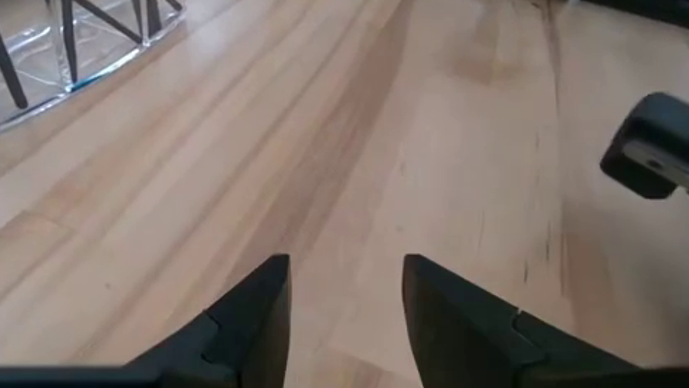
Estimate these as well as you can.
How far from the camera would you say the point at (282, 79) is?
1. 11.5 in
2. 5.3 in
1

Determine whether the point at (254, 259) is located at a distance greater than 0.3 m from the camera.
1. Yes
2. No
2

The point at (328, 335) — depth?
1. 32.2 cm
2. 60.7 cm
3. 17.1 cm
3

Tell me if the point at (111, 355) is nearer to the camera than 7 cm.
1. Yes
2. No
2

